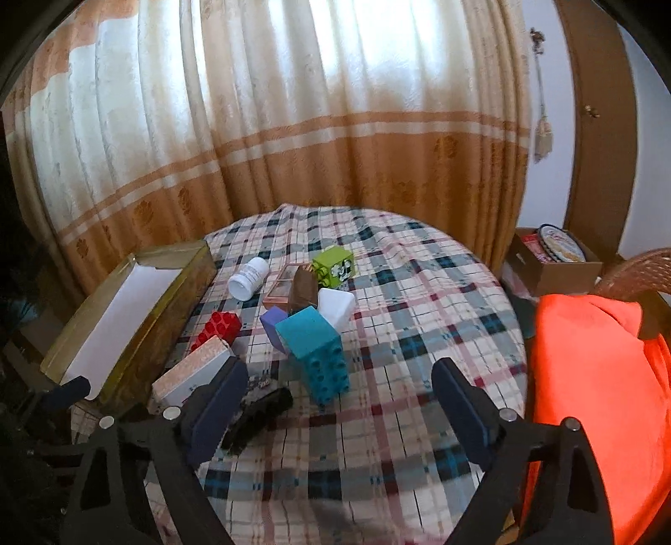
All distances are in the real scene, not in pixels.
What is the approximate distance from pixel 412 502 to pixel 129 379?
0.252 meters

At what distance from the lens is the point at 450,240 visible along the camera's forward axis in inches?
13.12

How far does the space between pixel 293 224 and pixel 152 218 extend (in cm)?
57.8

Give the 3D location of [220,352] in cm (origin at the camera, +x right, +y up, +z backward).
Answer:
(-9.5, -5.1, -18.8)

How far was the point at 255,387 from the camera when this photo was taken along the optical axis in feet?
0.567

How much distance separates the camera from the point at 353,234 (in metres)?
0.392

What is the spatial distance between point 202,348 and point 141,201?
2.384 feet

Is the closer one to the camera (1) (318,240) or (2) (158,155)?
(1) (318,240)

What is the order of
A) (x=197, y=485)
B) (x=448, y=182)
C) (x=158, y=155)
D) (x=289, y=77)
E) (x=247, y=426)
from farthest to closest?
(x=448, y=182) > (x=158, y=155) > (x=289, y=77) > (x=247, y=426) > (x=197, y=485)

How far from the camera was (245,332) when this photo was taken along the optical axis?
0.857ft

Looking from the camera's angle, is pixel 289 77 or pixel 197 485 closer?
pixel 197 485

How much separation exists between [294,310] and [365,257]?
0.545ft

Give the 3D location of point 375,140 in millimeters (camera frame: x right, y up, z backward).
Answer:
(95, 384, -585)

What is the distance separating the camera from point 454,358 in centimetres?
19.1

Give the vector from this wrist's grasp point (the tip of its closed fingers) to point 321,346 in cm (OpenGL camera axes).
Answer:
(-1.1, 0.1, -2.6)

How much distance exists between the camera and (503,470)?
0.043 m

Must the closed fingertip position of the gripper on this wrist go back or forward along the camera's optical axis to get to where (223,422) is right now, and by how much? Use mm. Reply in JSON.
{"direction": "back", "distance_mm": 49}

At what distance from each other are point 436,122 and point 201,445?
0.838 metres

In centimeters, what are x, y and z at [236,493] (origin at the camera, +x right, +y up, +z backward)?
(-6.9, -13.9, -12.4)

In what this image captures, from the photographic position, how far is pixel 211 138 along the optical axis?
1.741ft

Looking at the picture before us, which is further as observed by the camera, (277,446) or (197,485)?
(277,446)

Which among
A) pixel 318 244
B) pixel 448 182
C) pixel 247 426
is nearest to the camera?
pixel 247 426

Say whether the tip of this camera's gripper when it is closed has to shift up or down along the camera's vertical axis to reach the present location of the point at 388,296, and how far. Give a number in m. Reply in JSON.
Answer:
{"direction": "up", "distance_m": 0.029}

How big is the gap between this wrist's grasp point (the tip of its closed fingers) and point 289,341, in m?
0.046

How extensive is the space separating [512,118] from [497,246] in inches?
17.39

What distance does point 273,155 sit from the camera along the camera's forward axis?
56.6cm

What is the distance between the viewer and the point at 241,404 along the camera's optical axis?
0.536 ft
